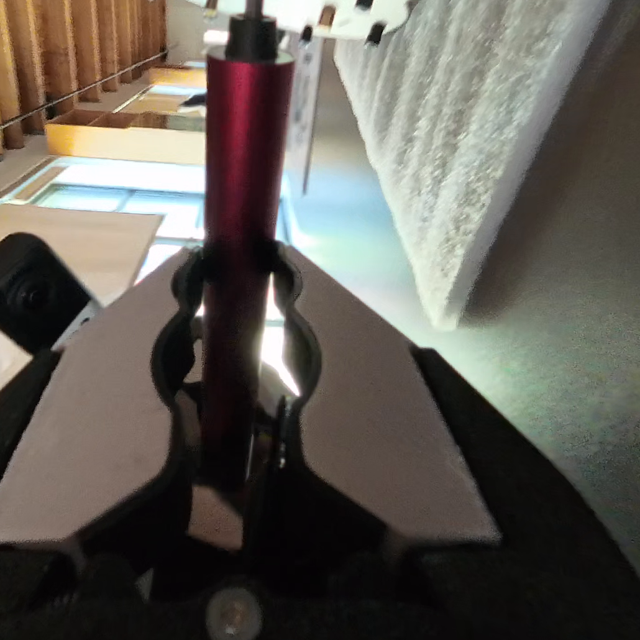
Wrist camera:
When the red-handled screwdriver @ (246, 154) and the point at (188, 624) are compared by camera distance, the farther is the red-handled screwdriver @ (246, 154).
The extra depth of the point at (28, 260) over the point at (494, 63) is 8.3 cm.
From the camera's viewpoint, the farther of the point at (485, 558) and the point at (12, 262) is the point at (12, 262).
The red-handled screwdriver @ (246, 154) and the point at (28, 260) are 15.2 cm apart.
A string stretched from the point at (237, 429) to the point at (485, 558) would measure 11.5 cm.
